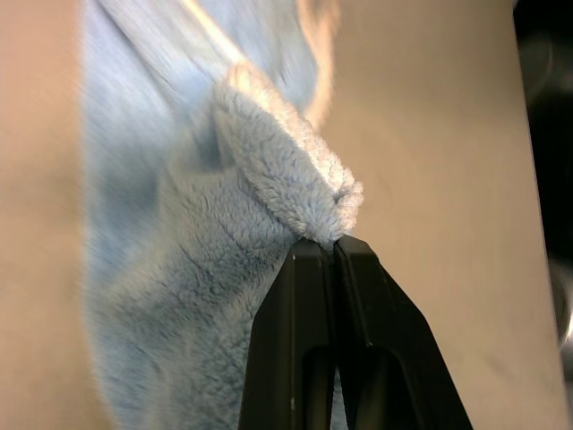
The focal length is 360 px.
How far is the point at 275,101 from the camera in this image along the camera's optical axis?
0.11 m

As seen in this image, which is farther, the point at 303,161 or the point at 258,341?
the point at 303,161

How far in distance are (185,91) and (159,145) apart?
23 mm

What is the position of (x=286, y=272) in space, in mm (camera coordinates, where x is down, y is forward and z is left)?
(12, 75, 0)

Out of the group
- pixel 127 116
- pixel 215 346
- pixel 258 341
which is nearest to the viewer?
pixel 258 341

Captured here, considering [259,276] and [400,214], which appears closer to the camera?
[259,276]

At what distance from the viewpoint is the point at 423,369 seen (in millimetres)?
58

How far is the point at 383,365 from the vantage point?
0.198 ft

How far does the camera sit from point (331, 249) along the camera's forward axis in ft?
0.28

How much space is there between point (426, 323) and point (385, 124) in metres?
0.14

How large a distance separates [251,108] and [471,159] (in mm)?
136

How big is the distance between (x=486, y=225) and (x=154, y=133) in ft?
0.52

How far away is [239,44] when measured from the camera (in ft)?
0.50

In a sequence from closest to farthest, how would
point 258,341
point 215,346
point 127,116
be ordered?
point 258,341 < point 215,346 < point 127,116

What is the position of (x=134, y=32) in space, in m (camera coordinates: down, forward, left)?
(-0.076, 0.144, 0.063)

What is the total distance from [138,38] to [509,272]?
19.9cm

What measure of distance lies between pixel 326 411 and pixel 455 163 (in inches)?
6.27

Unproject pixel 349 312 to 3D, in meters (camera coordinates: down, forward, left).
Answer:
(0.018, 0.068, -0.012)

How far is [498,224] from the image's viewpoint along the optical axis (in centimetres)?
17.5

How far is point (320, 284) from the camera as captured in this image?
7.1 centimetres

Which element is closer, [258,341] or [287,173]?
[258,341]

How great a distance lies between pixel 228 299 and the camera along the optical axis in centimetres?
9.4

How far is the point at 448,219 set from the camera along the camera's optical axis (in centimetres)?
17.2
